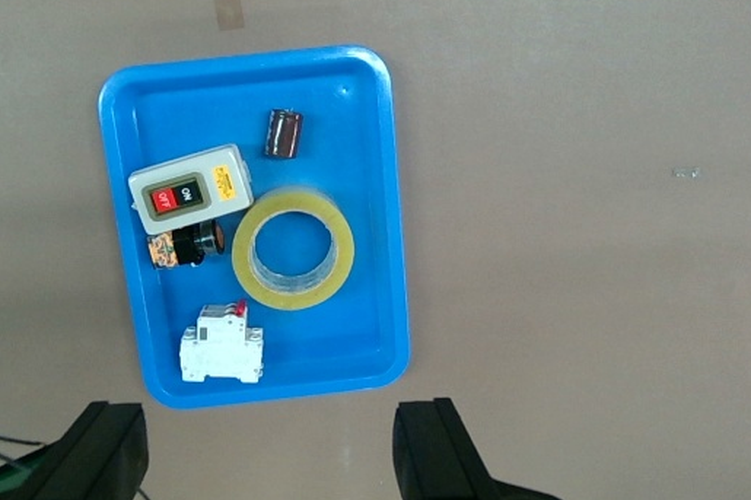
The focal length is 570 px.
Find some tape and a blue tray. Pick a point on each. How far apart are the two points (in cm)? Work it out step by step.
Tape: pixel (290, 292), depth ≈ 52.6 cm
Blue tray: pixel (166, 110), depth ≈ 53.1 cm
Gap in the image plane ≈ 20.7 cm
Depth gap = 53.1 − 52.6 = 0.5 cm
Distance = √(gap in the image plane² + depth gap²) = √(20.7² + 0.5²) = 20.7 cm
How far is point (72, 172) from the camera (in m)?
0.538
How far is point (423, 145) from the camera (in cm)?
54.8
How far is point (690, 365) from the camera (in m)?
0.606
